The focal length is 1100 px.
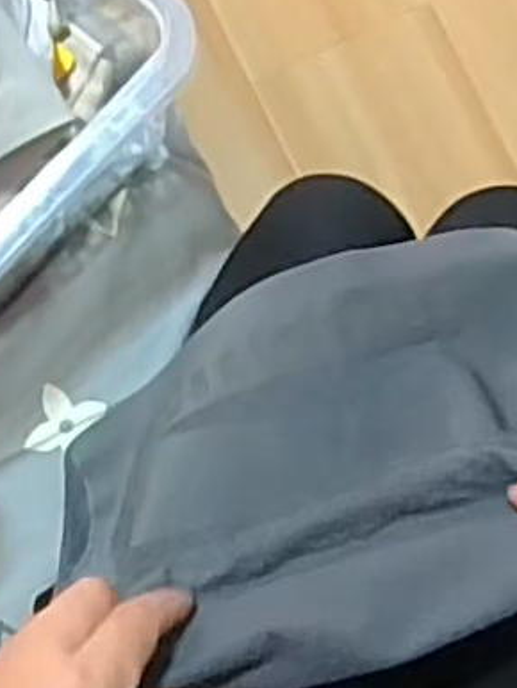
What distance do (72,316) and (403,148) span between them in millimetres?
580

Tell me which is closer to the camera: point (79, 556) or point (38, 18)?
point (79, 556)

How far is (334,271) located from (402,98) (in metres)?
0.62

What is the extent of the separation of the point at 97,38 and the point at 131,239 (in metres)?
0.11

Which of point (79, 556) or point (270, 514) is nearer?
point (270, 514)

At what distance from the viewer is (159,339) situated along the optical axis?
620mm

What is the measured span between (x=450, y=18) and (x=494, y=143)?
0.460 feet

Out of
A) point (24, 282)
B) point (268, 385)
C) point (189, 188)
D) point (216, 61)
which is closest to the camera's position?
point (268, 385)

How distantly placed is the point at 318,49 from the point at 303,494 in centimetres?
74.4

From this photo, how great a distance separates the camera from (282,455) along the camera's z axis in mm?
508

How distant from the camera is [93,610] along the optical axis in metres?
0.42

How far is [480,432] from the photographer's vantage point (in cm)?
53.2

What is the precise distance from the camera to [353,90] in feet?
3.72

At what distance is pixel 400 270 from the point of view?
1.812ft

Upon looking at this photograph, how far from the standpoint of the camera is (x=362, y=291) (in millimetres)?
547

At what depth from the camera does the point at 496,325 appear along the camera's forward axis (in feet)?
1.80

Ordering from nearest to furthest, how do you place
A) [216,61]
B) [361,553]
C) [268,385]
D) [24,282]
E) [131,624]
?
[131,624]
[361,553]
[268,385]
[24,282]
[216,61]

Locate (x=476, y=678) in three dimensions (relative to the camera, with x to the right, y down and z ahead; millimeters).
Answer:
(107, 163, 525)

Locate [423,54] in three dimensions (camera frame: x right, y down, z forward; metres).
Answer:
(0.164, -0.285, 1.143)

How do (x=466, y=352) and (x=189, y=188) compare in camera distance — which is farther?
(x=189, y=188)

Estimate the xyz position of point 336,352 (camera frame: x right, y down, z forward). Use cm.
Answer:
(3.7, 0.4, 53.7)

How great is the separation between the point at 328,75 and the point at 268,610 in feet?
2.58

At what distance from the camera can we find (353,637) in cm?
45.0
